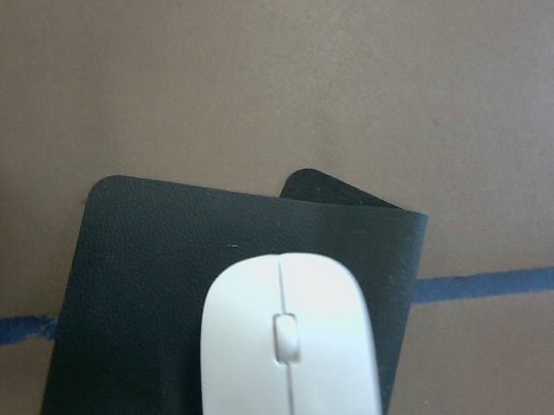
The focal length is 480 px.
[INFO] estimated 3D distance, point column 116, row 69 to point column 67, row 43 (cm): 2.5
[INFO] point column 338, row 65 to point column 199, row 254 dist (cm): 10.7
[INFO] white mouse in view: YES
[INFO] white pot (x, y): no white pot in view
